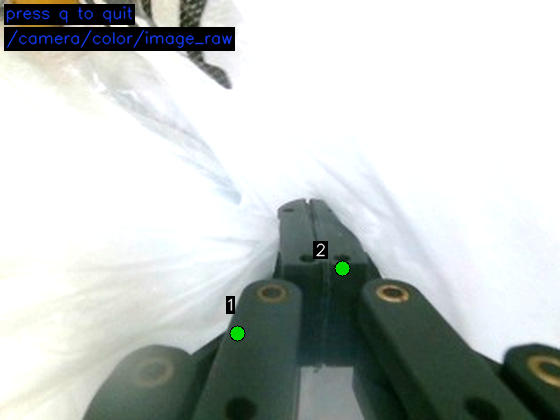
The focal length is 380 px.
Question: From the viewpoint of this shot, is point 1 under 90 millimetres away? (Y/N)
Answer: Y

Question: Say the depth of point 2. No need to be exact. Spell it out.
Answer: eighty millimetres

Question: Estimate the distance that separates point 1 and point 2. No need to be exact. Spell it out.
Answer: twenty-nine millimetres

